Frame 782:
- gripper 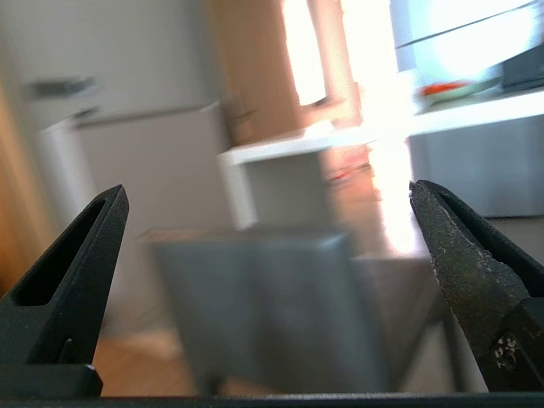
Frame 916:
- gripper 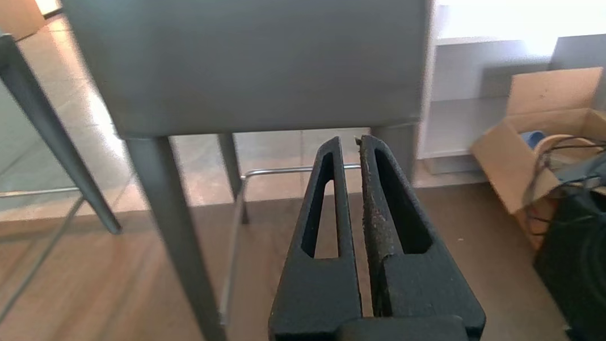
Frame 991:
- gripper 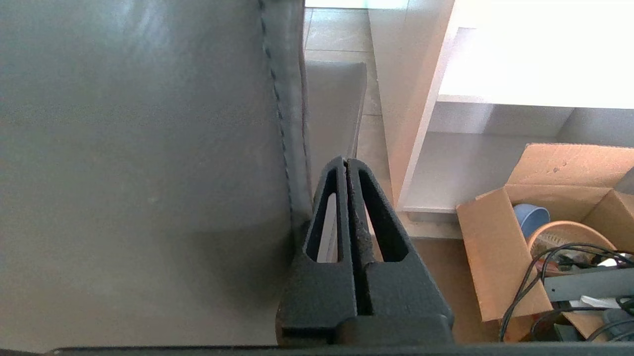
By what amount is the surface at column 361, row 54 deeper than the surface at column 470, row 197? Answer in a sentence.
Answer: The depth gap between the surface at column 470, row 197 and the farther surface at column 361, row 54 is 0.78 metres.
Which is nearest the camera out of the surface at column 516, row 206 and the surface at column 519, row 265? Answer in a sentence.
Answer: Comparing the surface at column 516, row 206 with the surface at column 519, row 265, the nearer to the camera is the surface at column 519, row 265.
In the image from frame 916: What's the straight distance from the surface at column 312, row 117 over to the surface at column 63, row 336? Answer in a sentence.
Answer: Measured point to point, the surface at column 312, row 117 and the surface at column 63, row 336 are 0.82 metres apart.
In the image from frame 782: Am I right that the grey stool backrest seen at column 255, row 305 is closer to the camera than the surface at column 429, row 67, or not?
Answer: yep
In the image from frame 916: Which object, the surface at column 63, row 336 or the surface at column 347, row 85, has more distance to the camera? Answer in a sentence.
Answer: Out of the surface at column 63, row 336 and the surface at column 347, row 85, the one further from the camera is the surface at column 63, row 336.
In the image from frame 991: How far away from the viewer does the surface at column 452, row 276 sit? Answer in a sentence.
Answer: The surface at column 452, row 276 is at a depth of 0.81 metres.
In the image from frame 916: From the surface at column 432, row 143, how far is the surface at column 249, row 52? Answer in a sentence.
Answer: The surface at column 249, row 52 lies at a distance from the surface at column 432, row 143 of about 0.76 metres.
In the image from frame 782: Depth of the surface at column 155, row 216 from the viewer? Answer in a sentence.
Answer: The surface at column 155, row 216 lies at roughly 2.05 metres from the camera.
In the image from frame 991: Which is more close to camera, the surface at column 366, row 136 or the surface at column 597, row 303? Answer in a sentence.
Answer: Looking at the surface at column 366, row 136 and the surface at column 597, row 303, what sits nearer the lens is the surface at column 597, row 303.
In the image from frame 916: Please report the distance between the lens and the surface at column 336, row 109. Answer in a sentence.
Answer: Looking through the camera, the surface at column 336, row 109 is about 0.41 metres away.
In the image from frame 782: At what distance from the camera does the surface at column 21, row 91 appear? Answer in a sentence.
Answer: The photo places the surface at column 21, row 91 at a depth of 1.72 metres.
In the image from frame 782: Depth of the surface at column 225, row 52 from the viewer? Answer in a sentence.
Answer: Along the camera's viewing axis, the surface at column 225, row 52 is 2.65 metres out.
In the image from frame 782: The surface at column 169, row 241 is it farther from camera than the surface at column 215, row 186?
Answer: nope
